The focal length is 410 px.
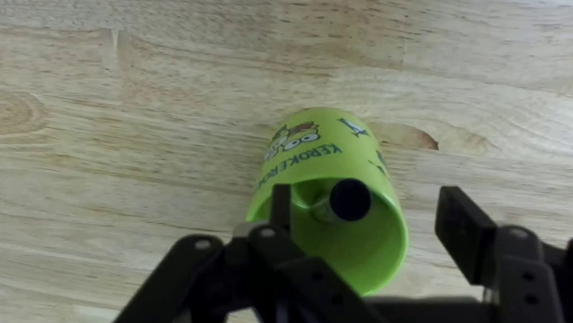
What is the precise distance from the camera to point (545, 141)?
0.277 metres

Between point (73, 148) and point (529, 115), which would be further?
point (73, 148)

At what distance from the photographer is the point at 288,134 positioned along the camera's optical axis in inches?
9.79

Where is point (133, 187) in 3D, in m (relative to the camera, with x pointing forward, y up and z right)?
(0.317, -0.020, -0.117)

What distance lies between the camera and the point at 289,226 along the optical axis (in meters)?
0.132

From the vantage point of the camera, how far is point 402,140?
284 millimetres

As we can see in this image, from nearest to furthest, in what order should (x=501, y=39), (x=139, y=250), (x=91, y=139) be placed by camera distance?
(x=501, y=39), (x=91, y=139), (x=139, y=250)

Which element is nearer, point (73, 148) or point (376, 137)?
point (376, 137)

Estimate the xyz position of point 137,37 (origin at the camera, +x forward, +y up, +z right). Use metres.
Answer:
(0.264, 0.079, -0.096)

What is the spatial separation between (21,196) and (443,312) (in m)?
0.340

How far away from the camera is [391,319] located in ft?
0.295

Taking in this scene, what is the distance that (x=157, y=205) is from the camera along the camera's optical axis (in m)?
0.323

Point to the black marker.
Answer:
[350,200]

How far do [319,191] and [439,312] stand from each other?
0.202 meters

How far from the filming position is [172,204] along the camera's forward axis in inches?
12.67

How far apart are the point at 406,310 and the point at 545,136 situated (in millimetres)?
241

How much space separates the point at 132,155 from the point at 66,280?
0.151m

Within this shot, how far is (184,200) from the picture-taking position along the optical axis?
0.320m
